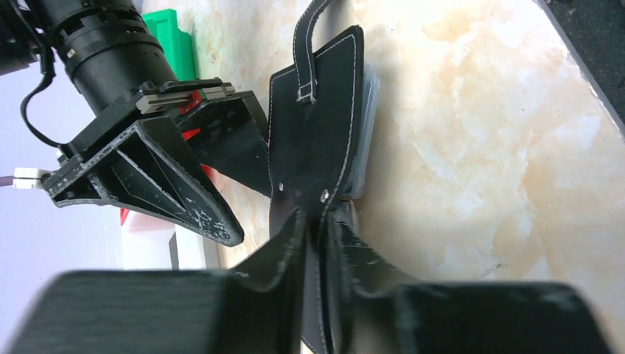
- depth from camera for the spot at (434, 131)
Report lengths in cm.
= 14.3
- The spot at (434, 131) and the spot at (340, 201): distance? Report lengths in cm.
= 5.4
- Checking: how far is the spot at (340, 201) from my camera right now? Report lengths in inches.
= 6.1
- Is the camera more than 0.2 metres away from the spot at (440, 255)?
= No
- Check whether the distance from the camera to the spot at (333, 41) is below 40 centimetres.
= Yes
